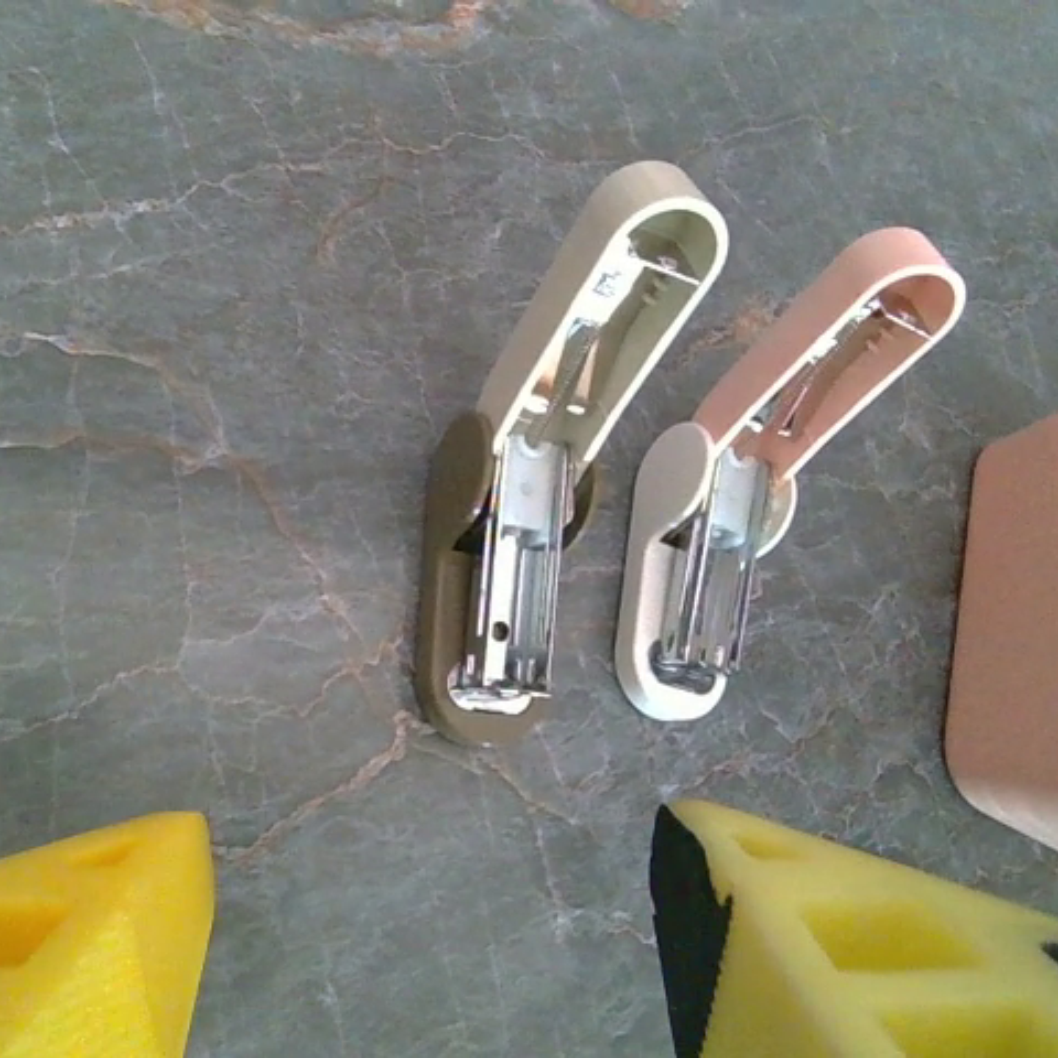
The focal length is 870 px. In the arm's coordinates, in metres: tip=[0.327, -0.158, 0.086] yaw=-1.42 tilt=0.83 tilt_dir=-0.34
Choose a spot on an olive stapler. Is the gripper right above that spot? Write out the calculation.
Olive stapler: at (530, 510)
Where the gripper would land: (249, 815)
Error right in the picture ≈ 0.049 m
Error up in the picture ≈ 0.058 m
Picture right, in the arm's axes = (cos(yaw), sin(yaw)) = (cos(-1.42), sin(-1.42)) = (0.150, -0.989)
Picture up, in the arm's axes = (-sin(yaw), cos(yaw)) = (0.989, 0.150)
Move = error right × picture right + error up × picture up = 0.049 × (0.150, -0.989) + 0.058 × (0.989, 0.150) = (0.065, -0.040) m
Goal = tip + move = (0.327, -0.158) + (0.065, -0.040) = (0.392, -0.198) m
Length of the move = √(0.065² + (-0.040)²) = 0.076 m
Lined up (within 0.02 m)? 0.076 ≥ 0.02, so no
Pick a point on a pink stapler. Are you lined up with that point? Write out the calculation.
Pink stapler: at (761, 474)
Where the gripper would land: (249, 815)
Error right in the picture ≈ 0.110 m
Error up in the picture ≈ 0.072 m
Picture right, in the arm's axes = (cos(yaw), sin(yaw)) = (cos(-1.42), sin(-1.42)) = (0.150, -0.989)
Picture up, in the arm's axes = (-sin(yaw), cos(yaw)) = (0.989, 0.150)
Move = error right × picture right + error up × picture up = 0.110 × (0.150, -0.989) + 0.072 × (0.989, 0.150) = (0.088, -0.098) m
Goal = tip + move = (0.327, -0.158) + (0.088, -0.098) = (0.415, -0.256) m
Length of the move = √(0.088² + (-0.098)²) = 0.132 m
Lined up (within 0.02 m)? 0.132 ≥ 0.02, so no
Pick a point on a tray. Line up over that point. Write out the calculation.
Tray: at (1045, 640)
Where the gripper would land: (249, 815)
Error right in the picture ≈ 0.194 m
Error up in the picture ≈ 0.037 m
Picture right, in the arm's axes = (cos(yaw), sin(yaw)) = (cos(-1.42), sin(-1.42)) = (0.150, -0.989)
Picture up, in the arm's axes = (-sin(yaw), cos(yaw)) = (0.989, 0.150)
Move = error right × picture right + error up × picture up = 0.194 × (0.150, -0.989) + 0.037 × (0.989, 0.150) = (0.066, -0.186) m
Goal = tip + move = (0.327, -0.158) + (0.066, -0.186) = (0.393, -0.344) m
Length of the move = √(0.066² + (-0.186)²) = 0.197 m
Lined up before the move (within 0.02 m)? 0.197 ≥ 0.02, so no
